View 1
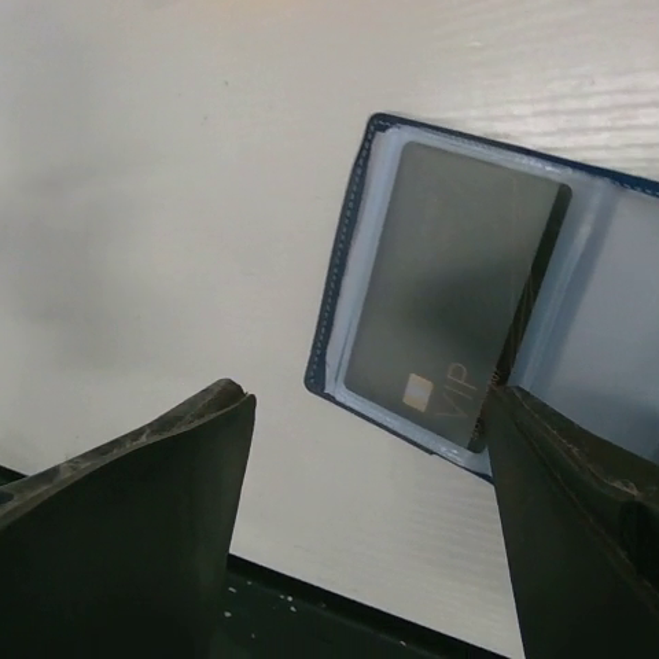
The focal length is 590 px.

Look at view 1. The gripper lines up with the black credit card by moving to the right.
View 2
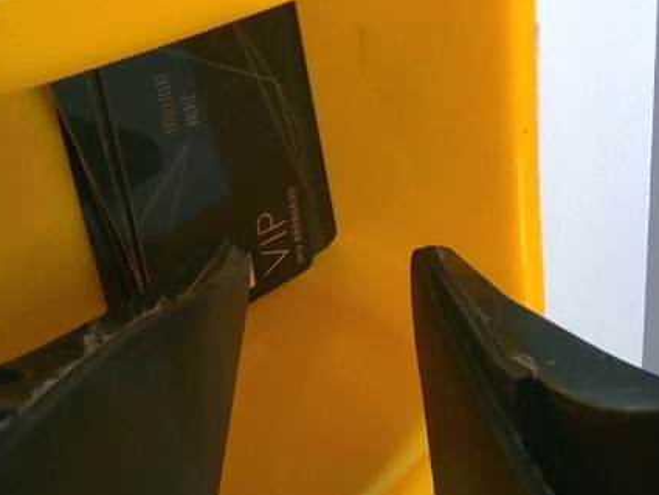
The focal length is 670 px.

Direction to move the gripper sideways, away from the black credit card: right.
